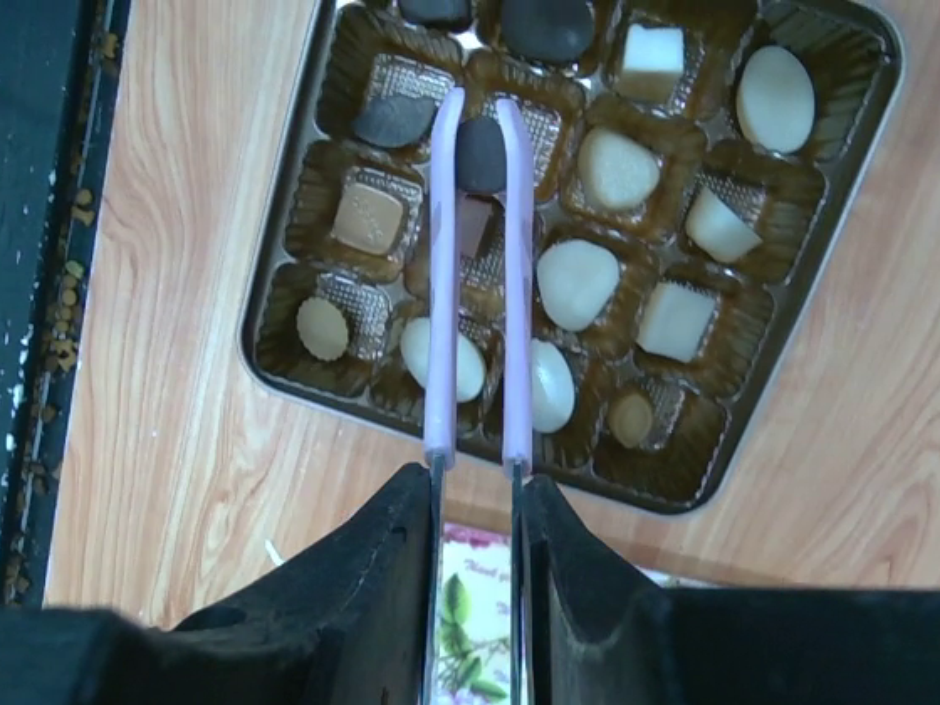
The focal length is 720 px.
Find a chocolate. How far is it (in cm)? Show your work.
Pixel: (578, 282)
Opposite edges: (547, 313), (600, 247)
Size in the image = sqrt((600 - 547)^2 + (313 - 247)^2) = 85 px
Actual size: about 3.2 cm
Depth = focal length * actual size / size in the image = 720 * 3.2 / 85 = 27.1 cm
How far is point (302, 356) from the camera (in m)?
0.283
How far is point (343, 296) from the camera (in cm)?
28.4
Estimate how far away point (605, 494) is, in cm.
26.6
